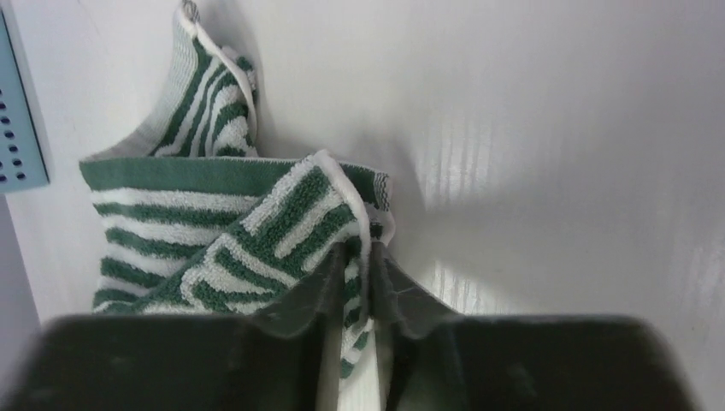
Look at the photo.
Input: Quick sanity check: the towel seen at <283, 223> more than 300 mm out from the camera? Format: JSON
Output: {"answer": false}
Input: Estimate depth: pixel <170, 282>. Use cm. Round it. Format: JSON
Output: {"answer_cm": 15}
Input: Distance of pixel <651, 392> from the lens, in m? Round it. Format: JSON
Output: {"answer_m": 0.03}
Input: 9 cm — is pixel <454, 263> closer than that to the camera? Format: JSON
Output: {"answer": false}
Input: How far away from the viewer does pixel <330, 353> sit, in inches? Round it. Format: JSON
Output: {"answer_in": 3}
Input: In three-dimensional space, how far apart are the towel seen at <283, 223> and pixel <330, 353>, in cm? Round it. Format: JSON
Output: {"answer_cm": 7}
